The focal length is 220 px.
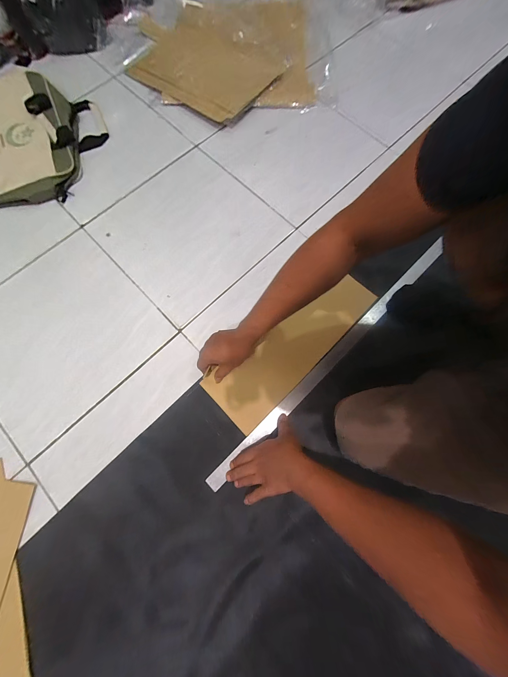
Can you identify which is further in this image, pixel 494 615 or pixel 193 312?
pixel 193 312

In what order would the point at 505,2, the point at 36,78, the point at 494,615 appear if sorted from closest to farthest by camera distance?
the point at 494,615
the point at 36,78
the point at 505,2

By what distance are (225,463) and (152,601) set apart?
10.35 inches

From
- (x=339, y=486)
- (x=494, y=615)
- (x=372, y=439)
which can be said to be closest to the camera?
(x=494, y=615)

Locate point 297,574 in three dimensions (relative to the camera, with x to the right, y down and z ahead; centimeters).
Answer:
(8.3, 45.3, 42.9)

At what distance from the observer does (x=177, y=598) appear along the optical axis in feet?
1.337

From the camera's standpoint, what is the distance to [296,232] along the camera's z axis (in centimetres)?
58.4

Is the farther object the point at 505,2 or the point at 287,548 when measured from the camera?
the point at 505,2

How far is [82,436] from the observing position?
459 millimetres

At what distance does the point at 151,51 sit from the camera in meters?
0.698

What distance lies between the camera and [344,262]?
0.310 m

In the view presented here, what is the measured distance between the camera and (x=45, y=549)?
41.4 centimetres

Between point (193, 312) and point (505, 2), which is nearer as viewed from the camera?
point (193, 312)

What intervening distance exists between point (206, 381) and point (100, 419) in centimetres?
22.9

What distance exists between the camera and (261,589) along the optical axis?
0.417m

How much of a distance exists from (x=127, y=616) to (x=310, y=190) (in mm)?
1010

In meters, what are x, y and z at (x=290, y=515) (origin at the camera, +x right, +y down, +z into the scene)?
(0.074, 0.355, 0.450)

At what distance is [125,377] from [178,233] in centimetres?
37.2

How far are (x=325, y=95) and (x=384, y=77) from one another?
1.760 ft

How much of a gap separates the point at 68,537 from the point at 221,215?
2.498 feet

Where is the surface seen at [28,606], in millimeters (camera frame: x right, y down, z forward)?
(-405, 481, 402)

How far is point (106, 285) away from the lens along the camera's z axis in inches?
21.55

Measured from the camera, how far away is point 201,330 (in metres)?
0.514
